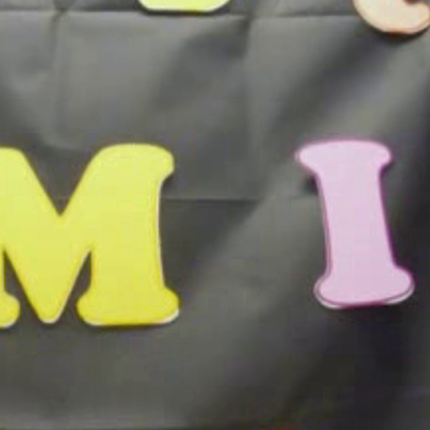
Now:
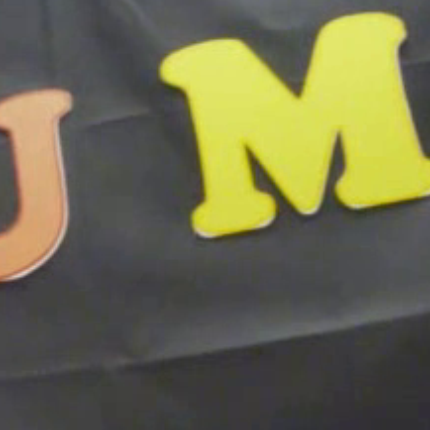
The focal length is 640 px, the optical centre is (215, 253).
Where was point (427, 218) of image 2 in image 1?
[157, 344]
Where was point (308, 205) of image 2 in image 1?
[49, 314]
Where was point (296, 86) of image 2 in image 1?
[60, 203]
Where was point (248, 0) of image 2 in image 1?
[40, 116]
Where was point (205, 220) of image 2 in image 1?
out of view
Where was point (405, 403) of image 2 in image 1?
out of view
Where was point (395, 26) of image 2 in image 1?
[165, 161]
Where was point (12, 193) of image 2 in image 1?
out of view
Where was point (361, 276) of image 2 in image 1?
[86, 387]
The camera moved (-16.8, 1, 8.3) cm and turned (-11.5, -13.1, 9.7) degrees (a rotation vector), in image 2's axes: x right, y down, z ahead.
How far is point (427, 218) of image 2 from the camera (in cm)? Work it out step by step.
Same point in image 1: (157, 344)
Lens distortion: too large to triangulate
Estimated depth ~ 86.9 cm
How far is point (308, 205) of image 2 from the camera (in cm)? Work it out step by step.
Same point in image 1: (49, 314)
Lens distortion: too large to triangulate
Estimated depth ~ 89.0 cm
